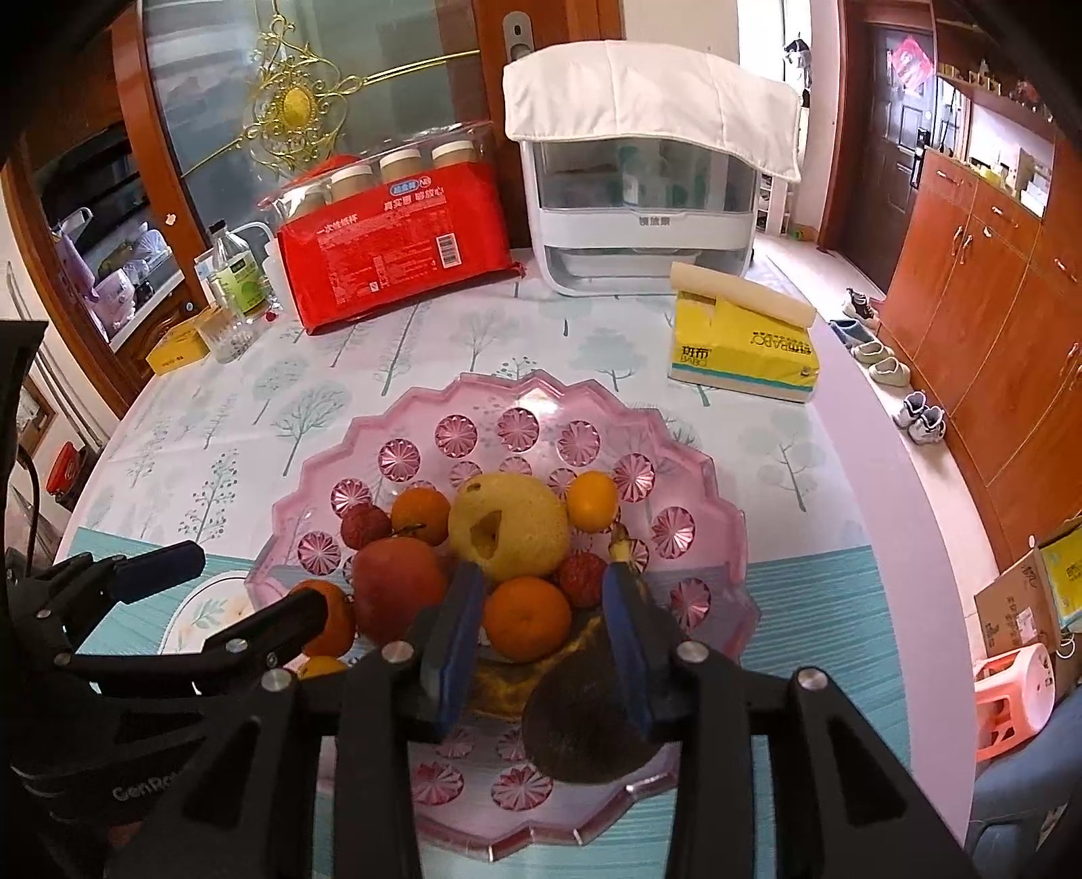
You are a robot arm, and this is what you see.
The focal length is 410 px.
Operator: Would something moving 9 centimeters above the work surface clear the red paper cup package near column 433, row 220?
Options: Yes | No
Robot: No
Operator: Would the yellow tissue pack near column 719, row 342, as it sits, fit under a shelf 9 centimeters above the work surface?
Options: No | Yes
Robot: Yes
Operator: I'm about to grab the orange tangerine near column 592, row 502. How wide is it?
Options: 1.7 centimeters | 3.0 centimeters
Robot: 3.0 centimeters
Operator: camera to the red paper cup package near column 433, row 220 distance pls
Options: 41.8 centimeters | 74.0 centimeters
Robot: 41.8 centimeters
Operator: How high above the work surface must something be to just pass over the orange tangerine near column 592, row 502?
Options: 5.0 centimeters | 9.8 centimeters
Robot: 5.0 centimeters
